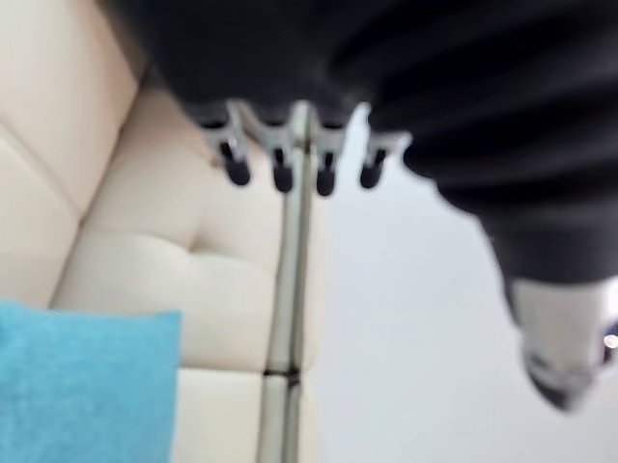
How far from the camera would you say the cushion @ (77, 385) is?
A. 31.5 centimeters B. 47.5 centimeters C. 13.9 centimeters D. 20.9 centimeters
D.

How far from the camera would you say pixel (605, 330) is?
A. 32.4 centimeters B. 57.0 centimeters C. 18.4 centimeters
C.

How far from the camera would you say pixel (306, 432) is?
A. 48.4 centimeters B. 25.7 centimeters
A.

